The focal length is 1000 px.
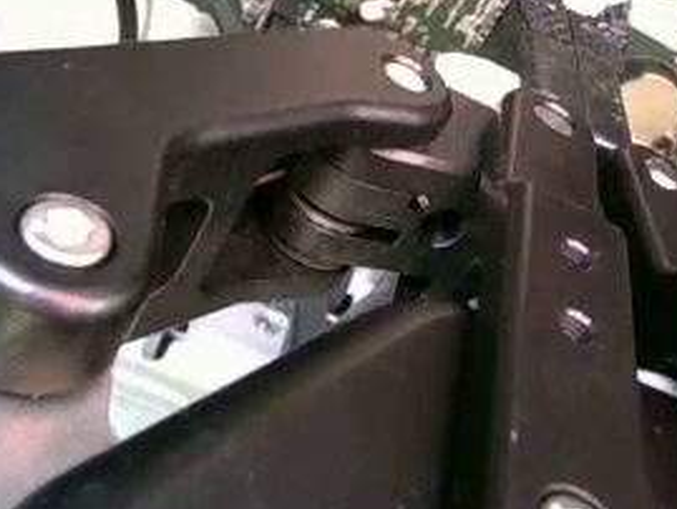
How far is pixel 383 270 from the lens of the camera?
0.387ft

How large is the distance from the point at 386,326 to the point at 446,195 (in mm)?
32

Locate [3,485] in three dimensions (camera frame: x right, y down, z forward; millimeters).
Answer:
(-21, 15, 70)

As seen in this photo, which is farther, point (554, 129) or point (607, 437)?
point (554, 129)

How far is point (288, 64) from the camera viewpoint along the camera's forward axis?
0.345 ft

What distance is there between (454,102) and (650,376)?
0.05 meters

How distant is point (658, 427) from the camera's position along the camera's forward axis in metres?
0.09

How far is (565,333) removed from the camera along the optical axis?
0.266 feet

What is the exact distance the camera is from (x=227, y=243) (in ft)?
0.36

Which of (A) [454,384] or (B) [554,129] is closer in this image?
(A) [454,384]

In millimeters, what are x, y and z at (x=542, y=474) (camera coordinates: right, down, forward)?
(13, 14, 66)

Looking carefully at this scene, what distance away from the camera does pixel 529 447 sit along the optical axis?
0.224ft

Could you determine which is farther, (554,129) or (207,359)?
(207,359)

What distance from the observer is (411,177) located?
111 mm

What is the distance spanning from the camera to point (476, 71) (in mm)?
139

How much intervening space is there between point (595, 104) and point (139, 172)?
76mm

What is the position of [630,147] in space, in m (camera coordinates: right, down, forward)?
(0.038, -0.014, 0.128)

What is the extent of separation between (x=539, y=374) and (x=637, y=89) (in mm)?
159

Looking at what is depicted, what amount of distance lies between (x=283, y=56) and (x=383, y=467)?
50 millimetres

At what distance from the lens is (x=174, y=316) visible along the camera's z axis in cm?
10.2

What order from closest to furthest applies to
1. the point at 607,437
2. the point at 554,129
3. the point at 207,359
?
the point at 607,437
the point at 554,129
the point at 207,359

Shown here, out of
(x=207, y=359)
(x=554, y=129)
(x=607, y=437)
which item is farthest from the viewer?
(x=207, y=359)

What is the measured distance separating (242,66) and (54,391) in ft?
0.13
